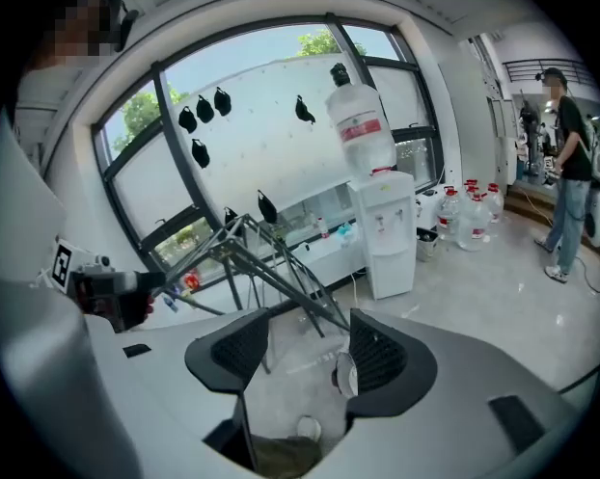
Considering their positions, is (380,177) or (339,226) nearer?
(380,177)

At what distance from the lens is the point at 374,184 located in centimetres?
60.3

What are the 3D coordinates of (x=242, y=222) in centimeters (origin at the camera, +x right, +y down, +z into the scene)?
(-33.0, -10.0, 80.8)

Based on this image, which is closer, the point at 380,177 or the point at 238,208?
the point at 380,177

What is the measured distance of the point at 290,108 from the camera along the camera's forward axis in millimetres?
941

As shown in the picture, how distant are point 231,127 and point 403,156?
66.73 inches

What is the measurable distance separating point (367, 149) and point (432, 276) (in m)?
1.085

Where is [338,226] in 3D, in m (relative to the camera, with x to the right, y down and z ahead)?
(0.357, -0.127, 1.336)

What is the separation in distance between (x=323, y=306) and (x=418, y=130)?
2.050 metres

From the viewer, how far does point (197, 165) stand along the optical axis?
964mm

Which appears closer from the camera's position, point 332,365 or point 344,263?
point 332,365

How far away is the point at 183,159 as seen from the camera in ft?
2.821

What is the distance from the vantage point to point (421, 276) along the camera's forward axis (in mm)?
955

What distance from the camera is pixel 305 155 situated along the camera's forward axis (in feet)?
3.648

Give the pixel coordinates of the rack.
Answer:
[269,259]

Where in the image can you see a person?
(574, 188)

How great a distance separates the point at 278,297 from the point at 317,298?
0.337 metres

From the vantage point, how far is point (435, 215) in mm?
1143

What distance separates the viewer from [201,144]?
0.909 metres
